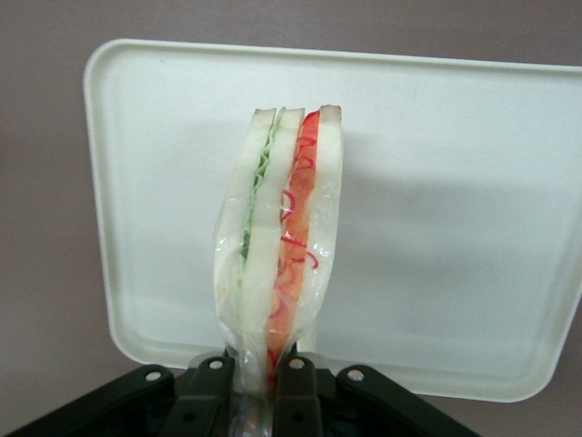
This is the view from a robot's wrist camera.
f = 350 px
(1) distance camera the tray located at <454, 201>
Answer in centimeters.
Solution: ~26.1 centimeters
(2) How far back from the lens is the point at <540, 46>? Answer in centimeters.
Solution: ~22.7 centimeters
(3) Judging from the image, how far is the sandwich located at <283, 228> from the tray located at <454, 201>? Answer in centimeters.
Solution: ~18.0 centimeters
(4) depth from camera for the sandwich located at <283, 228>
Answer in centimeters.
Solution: ~13.1 centimeters
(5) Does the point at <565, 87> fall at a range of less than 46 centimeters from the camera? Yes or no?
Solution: yes
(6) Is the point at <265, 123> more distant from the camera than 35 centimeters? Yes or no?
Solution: no
